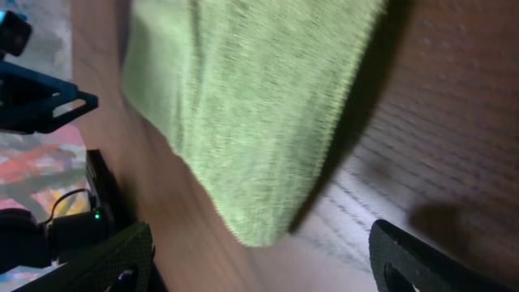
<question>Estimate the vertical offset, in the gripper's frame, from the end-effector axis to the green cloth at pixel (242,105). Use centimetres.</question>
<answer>up by 2.4 cm</answer>
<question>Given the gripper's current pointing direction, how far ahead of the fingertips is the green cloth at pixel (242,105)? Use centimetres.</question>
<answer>9.1 cm</answer>
